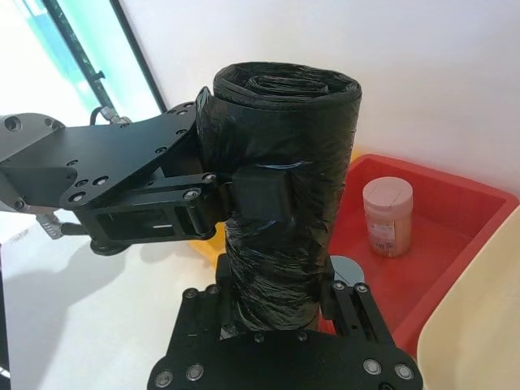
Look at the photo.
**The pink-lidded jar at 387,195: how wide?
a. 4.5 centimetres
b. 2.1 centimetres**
a.

